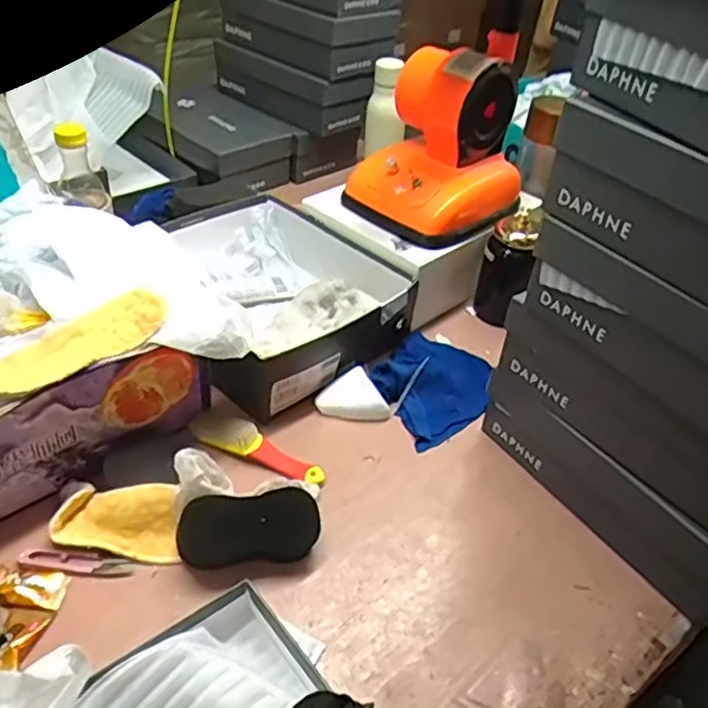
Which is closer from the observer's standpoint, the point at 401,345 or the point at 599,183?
the point at 599,183

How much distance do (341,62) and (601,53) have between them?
665mm

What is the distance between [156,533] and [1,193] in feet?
1.439

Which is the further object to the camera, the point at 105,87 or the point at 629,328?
the point at 105,87

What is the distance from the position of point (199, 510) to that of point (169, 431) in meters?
0.144

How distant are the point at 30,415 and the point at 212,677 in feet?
0.920

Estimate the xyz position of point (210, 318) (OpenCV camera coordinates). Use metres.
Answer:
(-0.139, -0.034, 0.655)

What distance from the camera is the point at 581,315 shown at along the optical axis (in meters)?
0.590

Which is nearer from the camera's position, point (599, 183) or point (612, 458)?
point (599, 183)

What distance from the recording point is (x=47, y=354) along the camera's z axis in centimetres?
61.3

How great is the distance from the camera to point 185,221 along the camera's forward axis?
0.930 metres

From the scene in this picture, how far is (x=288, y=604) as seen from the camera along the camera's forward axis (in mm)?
605

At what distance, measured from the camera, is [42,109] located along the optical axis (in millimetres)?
1018

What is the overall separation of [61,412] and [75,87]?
65.5 cm

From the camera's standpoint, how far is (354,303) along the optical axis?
0.863 m

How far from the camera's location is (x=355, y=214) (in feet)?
3.000

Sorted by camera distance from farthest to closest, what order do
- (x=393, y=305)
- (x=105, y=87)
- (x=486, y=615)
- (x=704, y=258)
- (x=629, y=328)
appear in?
(x=105, y=87) → (x=393, y=305) → (x=486, y=615) → (x=629, y=328) → (x=704, y=258)

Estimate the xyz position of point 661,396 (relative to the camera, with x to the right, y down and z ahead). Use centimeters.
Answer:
(25.2, 3.5, 55.5)

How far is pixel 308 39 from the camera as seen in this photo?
3.586 feet

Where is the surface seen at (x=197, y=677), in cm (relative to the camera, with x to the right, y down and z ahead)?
(-10.8, 22.4, 46.8)

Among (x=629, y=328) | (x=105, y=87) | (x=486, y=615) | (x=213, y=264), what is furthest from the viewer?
(x=105, y=87)

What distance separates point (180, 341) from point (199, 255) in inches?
12.05

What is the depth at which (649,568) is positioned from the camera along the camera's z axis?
2.093 feet
